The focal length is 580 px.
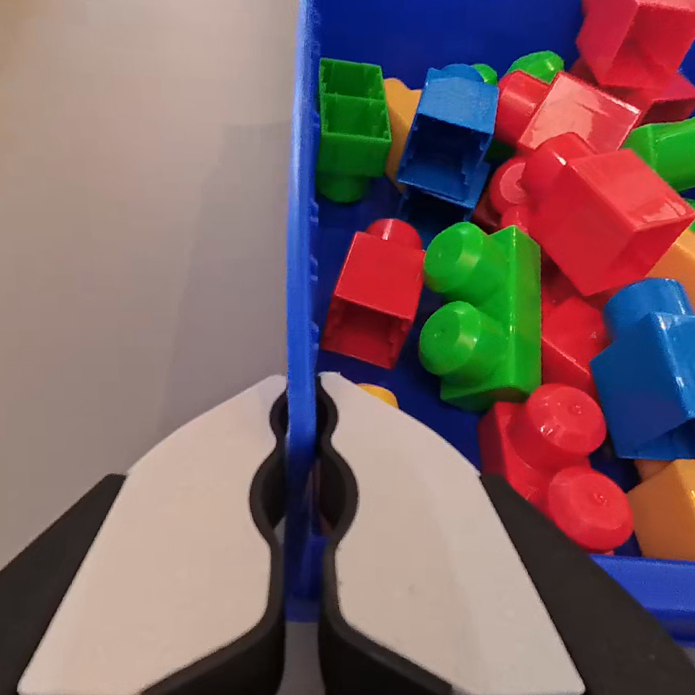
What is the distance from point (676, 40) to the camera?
275 mm

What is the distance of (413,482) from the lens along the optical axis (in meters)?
0.092

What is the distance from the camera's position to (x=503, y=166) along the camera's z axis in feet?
0.842

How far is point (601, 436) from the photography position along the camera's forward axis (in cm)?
19.2

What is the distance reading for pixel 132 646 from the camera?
62mm

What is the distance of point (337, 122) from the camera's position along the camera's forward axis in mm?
278

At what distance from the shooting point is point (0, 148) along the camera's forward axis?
285 millimetres

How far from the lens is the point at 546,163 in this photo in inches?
9.20

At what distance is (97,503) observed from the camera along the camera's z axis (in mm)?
84
